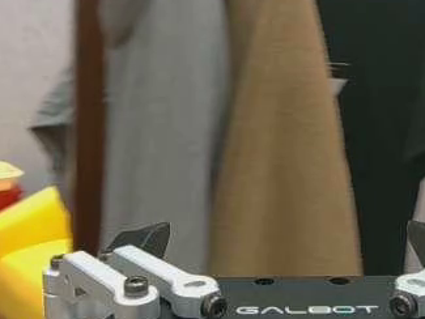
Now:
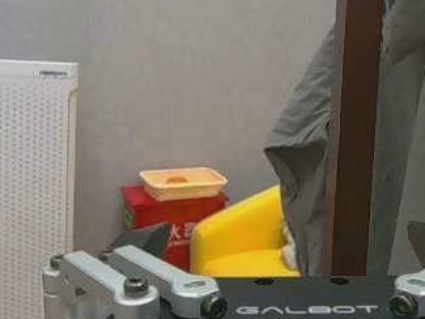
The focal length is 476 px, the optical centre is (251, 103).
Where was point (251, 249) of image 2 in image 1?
[50, 238]
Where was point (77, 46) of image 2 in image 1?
out of view
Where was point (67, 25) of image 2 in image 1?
out of view
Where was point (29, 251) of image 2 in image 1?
out of view
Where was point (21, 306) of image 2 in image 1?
out of view
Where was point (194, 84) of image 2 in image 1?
out of view
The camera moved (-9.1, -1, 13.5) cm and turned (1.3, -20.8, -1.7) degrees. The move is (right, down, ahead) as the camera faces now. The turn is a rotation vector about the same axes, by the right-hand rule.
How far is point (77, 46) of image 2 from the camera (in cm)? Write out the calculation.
Same point in image 1: out of view, so can't triangulate
Estimated depth ~ 168.7 cm
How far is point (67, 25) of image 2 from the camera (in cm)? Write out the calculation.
Same point in image 1: out of view, so can't triangulate
Estimated depth ~ 166.1 cm
